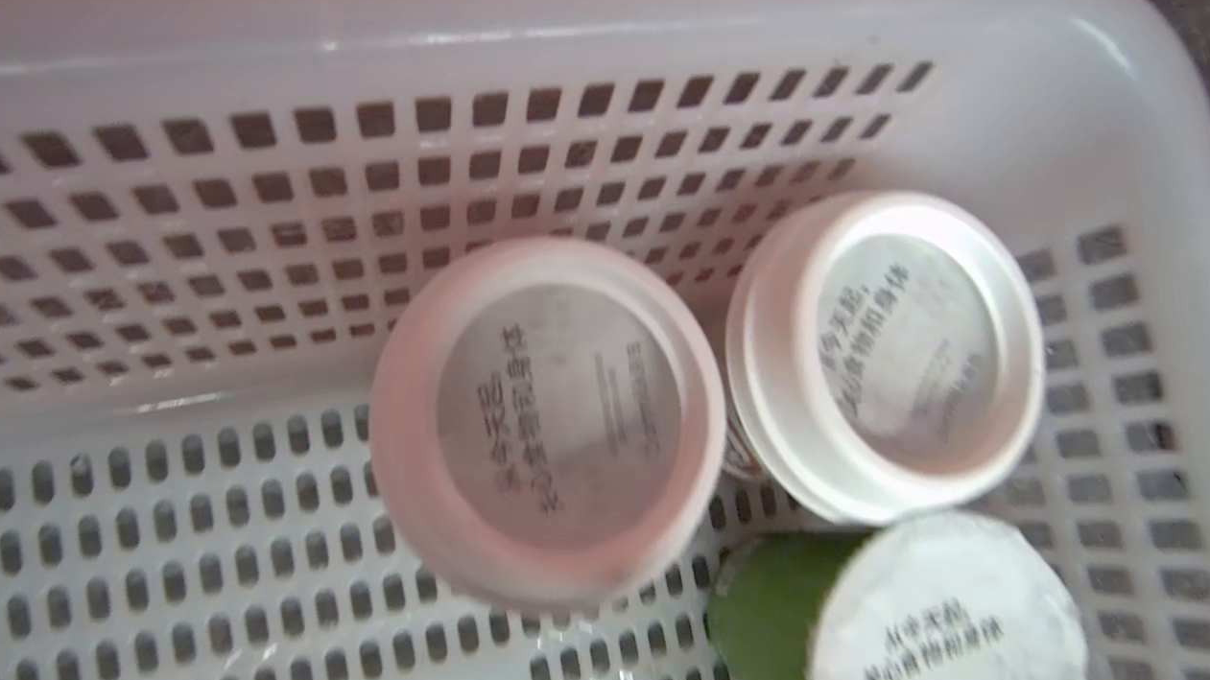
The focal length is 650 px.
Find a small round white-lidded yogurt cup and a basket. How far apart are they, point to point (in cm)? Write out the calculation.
Small round white-lidded yogurt cup: pixel (546, 391), depth: about 13.3 cm
Basket: pixel (35, 240), depth: about 12.1 cm
Gap across the image: about 10.0 cm
Depth gap = 13.3 - 12.1 = 1.2 cm
Straight-line distance = sqrt(gap across the image^2 + depth gap^2) = sqrt(10.0^2 + 1.2^2) = 10.1 cm
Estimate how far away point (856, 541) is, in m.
0.14
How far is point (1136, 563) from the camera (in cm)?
14.9
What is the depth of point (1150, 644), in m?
0.15
